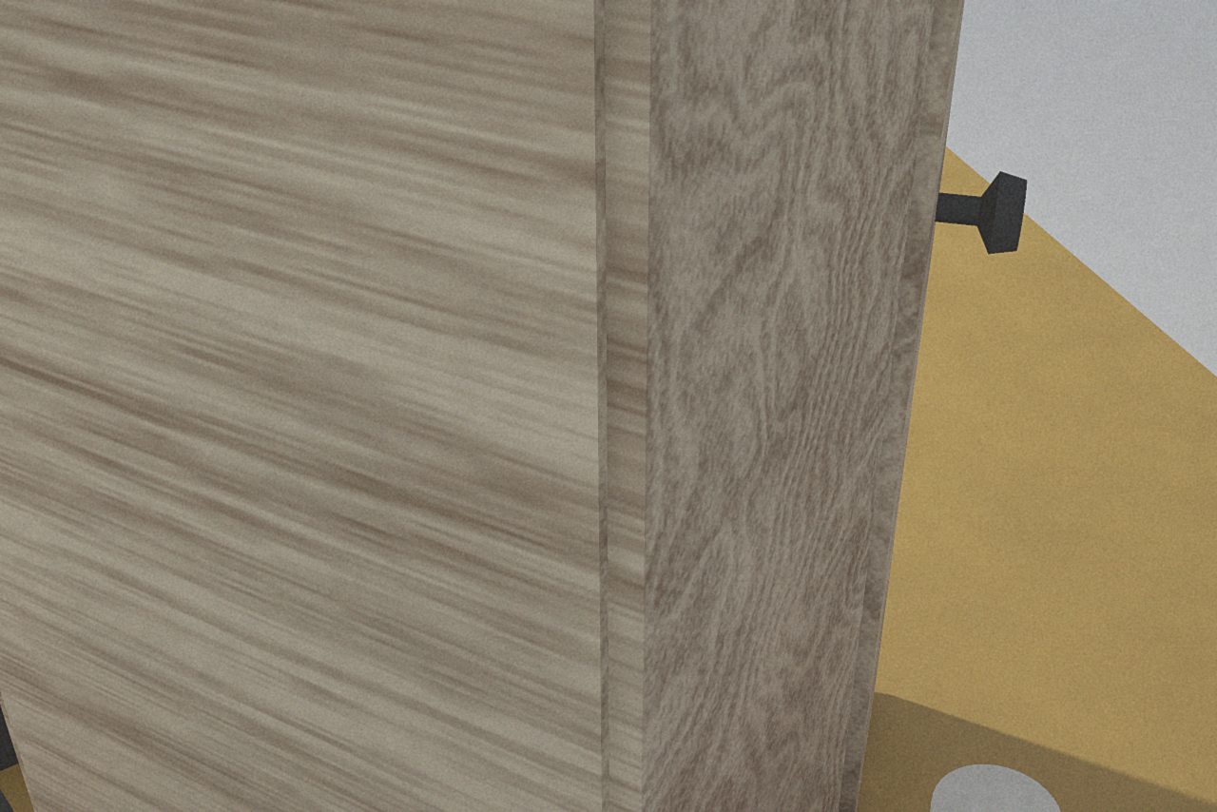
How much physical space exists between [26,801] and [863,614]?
0.356 m

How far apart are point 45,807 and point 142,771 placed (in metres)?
0.075

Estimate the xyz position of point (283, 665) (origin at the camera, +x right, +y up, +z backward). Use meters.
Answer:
(-0.085, -0.067, -0.370)

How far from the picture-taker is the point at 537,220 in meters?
0.257

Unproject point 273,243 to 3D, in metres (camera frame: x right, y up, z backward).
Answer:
(-0.070, 0.034, -0.295)

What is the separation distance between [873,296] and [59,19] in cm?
21.2

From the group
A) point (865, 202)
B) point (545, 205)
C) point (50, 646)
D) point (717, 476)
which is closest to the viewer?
point (545, 205)

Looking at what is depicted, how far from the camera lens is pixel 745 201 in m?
0.286

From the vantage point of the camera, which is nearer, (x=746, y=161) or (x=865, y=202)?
(x=746, y=161)

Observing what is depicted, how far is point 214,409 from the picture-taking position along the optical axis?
0.333 metres

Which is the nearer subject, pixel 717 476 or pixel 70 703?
pixel 717 476

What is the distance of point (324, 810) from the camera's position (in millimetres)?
395

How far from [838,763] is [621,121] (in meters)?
0.322

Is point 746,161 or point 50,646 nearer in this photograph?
point 746,161

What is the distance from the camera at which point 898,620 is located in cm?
67.8

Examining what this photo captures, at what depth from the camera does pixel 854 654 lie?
0.478m

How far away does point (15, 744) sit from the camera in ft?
1.593

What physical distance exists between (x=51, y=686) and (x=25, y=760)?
53mm

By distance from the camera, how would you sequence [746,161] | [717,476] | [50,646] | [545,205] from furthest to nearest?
[50,646] > [717,476] > [746,161] > [545,205]

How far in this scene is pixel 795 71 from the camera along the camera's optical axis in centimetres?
29.1

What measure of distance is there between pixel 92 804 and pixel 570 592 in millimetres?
252

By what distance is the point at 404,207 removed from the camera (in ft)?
0.892

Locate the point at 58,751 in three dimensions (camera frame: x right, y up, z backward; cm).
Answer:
(-17.9, -11.3, -46.3)
